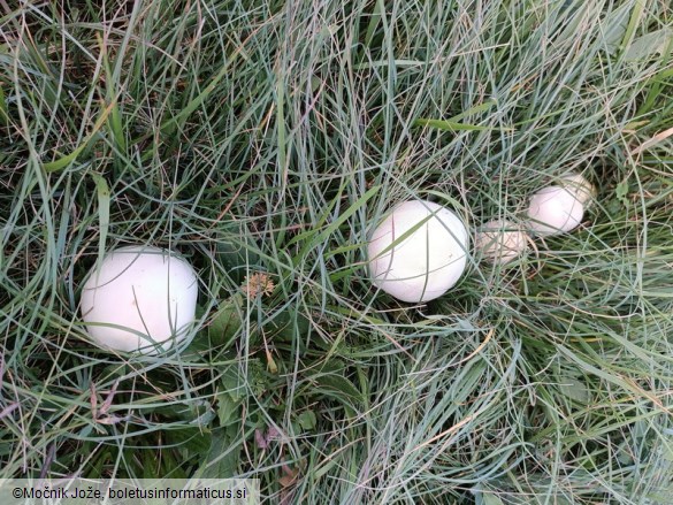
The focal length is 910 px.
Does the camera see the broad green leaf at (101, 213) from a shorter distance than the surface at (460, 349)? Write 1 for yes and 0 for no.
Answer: 1
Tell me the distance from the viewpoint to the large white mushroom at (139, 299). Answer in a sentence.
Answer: The large white mushroom at (139, 299) is at a depth of 60.6 cm.
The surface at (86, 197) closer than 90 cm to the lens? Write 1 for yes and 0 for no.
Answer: 1
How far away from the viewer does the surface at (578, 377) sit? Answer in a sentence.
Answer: The camera's distance to the surface at (578, 377) comes out to 75.3 cm.
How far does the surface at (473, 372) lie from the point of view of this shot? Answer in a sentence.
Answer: The camera's distance to the surface at (473, 372) comes out to 71.7 cm.
